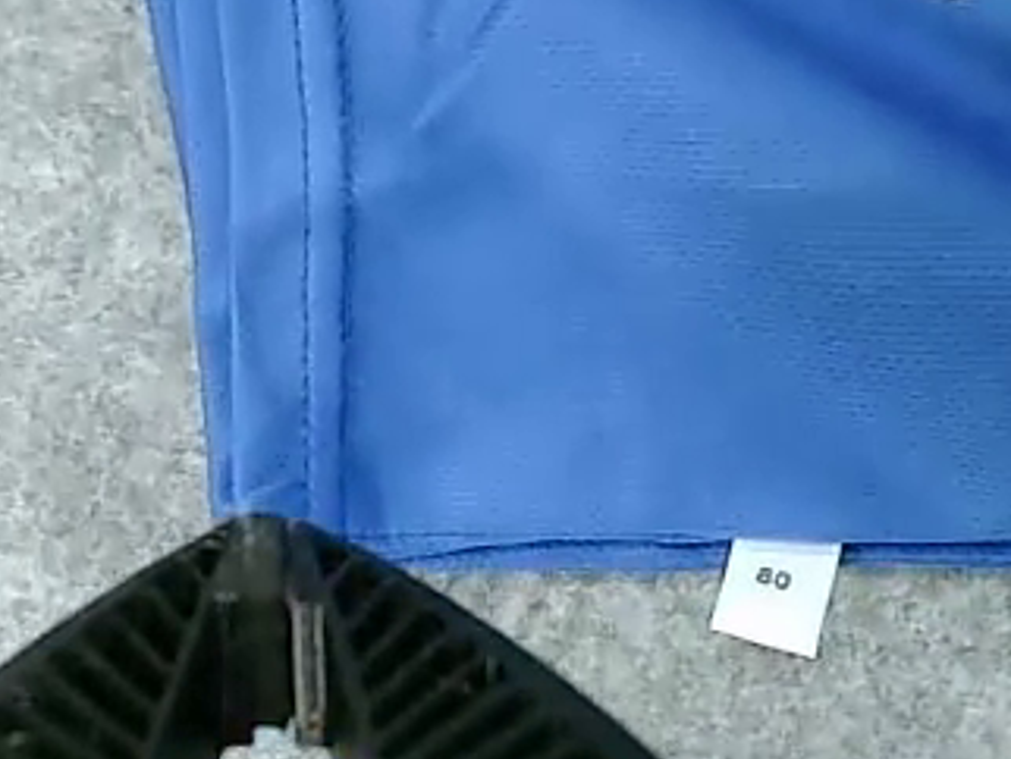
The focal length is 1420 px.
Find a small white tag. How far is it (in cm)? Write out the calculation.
Position in the image: (777, 584)
Opposite edges: (722, 577), (826, 602)
Size in the image = √((826 − 722)² + (602 − 577)²) = 107 px
True size ≈ 1.5 cm
Depth = focal length × true size / size in the image = 1420 × 1.5 / 107 = 19.9 cm
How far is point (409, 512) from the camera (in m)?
0.205
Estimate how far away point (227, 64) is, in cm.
19.5
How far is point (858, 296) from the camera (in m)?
0.191
